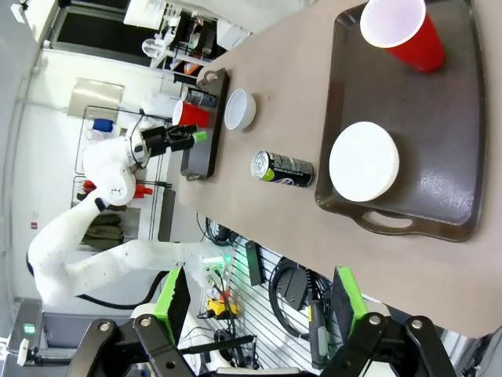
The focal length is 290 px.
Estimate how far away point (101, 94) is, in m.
3.986
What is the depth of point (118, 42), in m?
3.952
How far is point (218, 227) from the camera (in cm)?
108.2
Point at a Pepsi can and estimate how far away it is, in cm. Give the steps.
Location: (282, 166)
Edge pixels: (280, 183), (285, 156)
Size in pixels = √((285 − 280)² + (183 − 156)²) = 27 px
Physical size ≈ 4.9 cm
Depth = focal length × physical size ÷ size in pixels = 290 × 4.9 ÷ 27 = 52.6 cm
